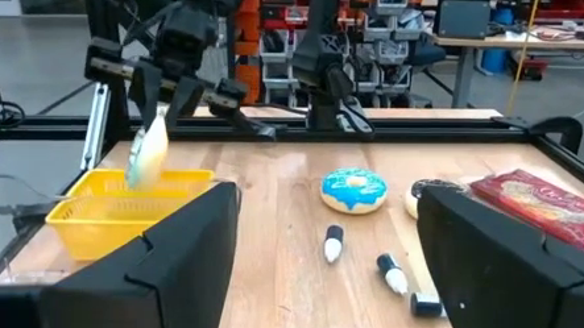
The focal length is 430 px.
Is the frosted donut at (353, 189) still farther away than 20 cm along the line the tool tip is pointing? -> yes
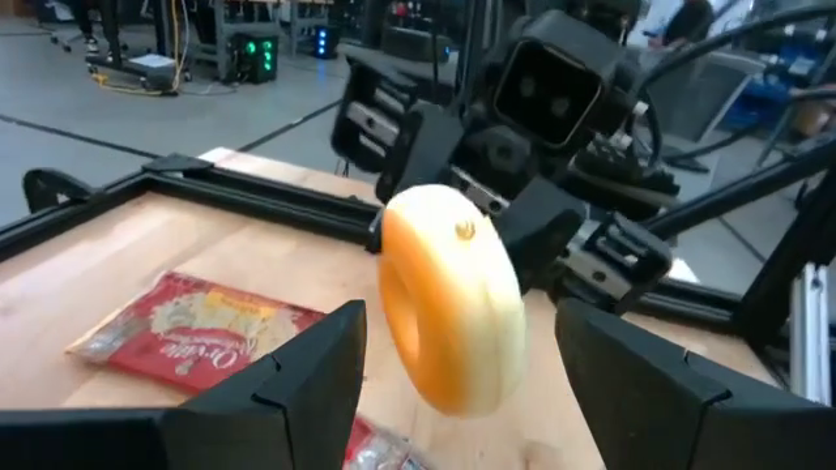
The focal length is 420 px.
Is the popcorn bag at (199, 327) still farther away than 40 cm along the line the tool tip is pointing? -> no
